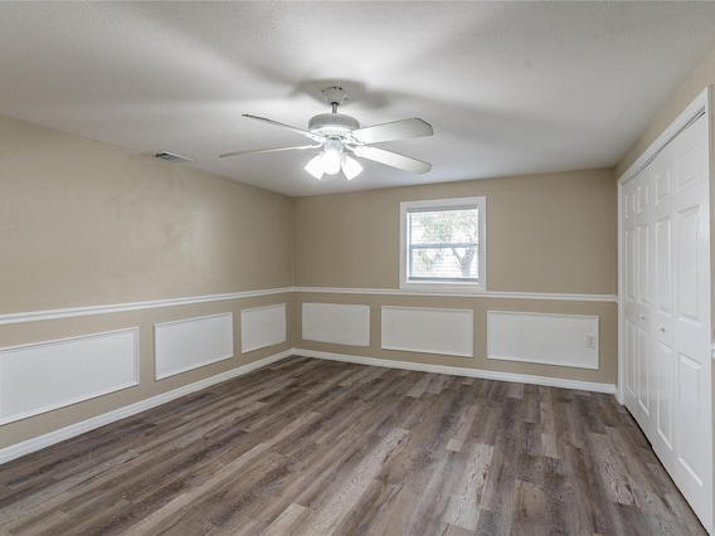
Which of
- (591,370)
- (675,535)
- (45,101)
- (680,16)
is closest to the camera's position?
(680,16)

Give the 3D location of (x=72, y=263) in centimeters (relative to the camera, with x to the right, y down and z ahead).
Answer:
(-223, -3, 291)

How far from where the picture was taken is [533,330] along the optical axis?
4.05 meters

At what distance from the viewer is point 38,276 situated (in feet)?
8.88

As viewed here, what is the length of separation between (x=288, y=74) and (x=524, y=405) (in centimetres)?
335

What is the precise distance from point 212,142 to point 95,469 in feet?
8.12

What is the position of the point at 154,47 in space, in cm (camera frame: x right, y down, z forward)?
(-93, -101, 169)

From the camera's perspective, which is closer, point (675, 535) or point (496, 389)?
point (675, 535)

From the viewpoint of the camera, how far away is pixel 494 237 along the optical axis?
4242mm

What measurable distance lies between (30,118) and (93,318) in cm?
153

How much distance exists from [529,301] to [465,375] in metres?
1.14

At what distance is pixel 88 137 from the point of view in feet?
9.62

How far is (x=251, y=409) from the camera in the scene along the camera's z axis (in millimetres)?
3378

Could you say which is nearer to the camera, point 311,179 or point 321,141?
point 321,141

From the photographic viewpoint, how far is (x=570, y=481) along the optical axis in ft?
7.31

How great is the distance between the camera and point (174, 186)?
3.70 metres

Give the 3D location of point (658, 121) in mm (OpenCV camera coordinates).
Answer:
(2014, -979, 2416)

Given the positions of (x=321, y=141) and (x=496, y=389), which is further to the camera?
(x=496, y=389)

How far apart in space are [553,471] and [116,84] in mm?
3493

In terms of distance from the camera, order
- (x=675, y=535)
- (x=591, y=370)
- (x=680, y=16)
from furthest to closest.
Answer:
(x=591, y=370)
(x=675, y=535)
(x=680, y=16)

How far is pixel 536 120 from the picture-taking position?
8.24 feet

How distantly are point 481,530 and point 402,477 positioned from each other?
57 centimetres

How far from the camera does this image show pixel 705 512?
1.78 metres
